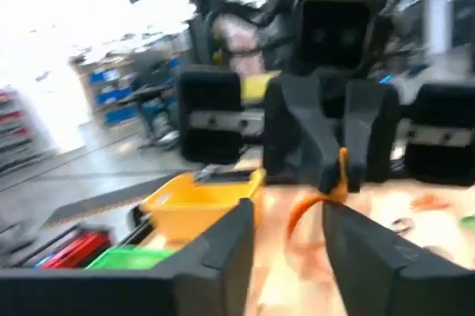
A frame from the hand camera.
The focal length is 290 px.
Say whether the green basket @ x=121, y=257 is left of the gripper. (yes/no)
yes
My hand camera: how far up or down to the green basket @ x=121, y=257 from my aim?
down by 224 mm
What's the distance from my viewpoint to the green basket @ x=121, y=257?
420 mm
